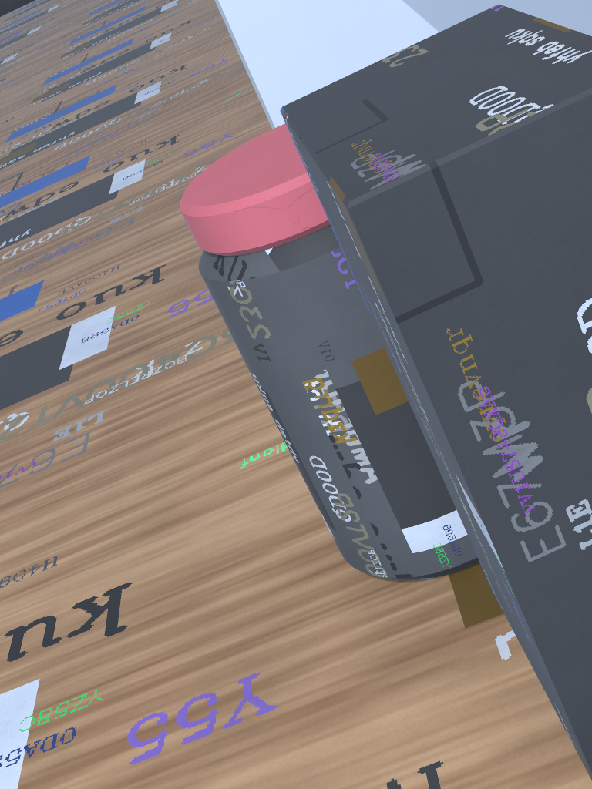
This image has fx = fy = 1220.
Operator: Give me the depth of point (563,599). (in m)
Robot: 0.237
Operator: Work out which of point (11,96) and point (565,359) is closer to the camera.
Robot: point (565,359)
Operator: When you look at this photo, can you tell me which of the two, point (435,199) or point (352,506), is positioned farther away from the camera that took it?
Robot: point (352,506)
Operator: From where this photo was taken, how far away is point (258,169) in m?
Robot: 0.328
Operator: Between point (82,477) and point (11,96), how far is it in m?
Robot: 1.379
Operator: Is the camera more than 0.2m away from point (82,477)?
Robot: Yes.
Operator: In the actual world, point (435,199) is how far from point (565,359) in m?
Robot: 0.039
